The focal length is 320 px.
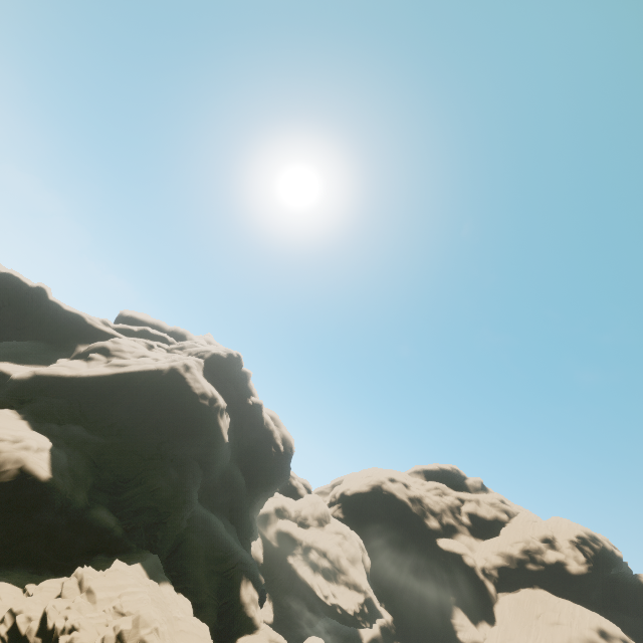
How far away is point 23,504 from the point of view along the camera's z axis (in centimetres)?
2459

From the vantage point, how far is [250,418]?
62188 mm

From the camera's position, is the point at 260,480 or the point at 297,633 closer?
the point at 260,480

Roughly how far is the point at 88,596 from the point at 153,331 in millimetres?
45633

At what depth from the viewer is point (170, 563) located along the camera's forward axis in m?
34.8

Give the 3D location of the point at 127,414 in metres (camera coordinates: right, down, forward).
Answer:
(-23.09, 11.04, 38.19)

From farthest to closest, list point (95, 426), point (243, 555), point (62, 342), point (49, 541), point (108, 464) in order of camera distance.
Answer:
1. point (62, 342)
2. point (243, 555)
3. point (95, 426)
4. point (108, 464)
5. point (49, 541)

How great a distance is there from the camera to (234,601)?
37969mm

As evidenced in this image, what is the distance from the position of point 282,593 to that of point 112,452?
192ft

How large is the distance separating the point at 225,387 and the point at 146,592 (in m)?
35.9

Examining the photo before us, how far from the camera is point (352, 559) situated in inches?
2965

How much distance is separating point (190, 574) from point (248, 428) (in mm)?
27459

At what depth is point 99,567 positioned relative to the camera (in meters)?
26.0

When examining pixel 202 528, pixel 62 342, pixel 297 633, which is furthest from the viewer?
pixel 297 633

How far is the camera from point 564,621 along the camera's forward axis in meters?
78.5

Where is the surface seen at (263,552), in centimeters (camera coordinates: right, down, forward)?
(-1356, 5410, 7544)

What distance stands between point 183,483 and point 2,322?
35514 mm

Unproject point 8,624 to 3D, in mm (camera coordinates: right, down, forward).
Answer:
(-16259, 15737, 16703)

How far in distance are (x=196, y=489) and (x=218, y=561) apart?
9.49 metres

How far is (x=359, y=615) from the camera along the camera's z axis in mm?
62938

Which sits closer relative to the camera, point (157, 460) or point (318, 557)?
point (157, 460)

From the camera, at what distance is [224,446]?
157ft

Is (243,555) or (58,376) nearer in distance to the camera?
(58,376)
